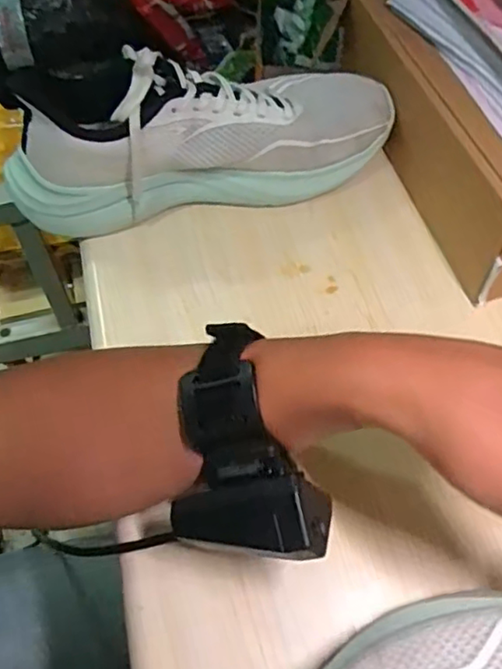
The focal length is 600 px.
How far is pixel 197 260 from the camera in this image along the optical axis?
42.6cm

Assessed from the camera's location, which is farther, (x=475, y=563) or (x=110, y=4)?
(x=110, y=4)

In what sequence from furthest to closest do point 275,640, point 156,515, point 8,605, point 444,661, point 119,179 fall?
point 8,605
point 119,179
point 156,515
point 275,640
point 444,661

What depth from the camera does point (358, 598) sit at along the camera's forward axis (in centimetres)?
31.4

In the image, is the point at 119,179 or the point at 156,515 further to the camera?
the point at 119,179

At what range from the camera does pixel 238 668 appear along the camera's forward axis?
303mm

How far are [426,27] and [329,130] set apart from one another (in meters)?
0.098

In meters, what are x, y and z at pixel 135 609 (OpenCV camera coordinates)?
(-0.059, 0.136, 0.313)

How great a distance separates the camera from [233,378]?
0.891 feet

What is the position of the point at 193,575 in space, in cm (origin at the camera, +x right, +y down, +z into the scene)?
(-3.0, 12.1, 32.0)

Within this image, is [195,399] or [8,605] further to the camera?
[8,605]

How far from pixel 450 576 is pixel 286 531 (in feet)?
0.366

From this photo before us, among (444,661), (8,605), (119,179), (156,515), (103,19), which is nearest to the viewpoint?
(444,661)

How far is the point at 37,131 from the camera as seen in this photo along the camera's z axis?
1.208 ft

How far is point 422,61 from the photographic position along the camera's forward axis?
0.408 metres

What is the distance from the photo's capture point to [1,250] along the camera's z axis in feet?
2.458

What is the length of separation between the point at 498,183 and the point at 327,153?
4.63 inches

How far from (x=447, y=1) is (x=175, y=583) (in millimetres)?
410

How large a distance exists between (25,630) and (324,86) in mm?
488

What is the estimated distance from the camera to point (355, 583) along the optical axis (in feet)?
1.044

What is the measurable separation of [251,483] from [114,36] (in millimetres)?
848

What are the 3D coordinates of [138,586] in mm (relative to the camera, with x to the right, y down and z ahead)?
(-58, 127, 317)

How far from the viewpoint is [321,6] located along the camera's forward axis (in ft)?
2.138
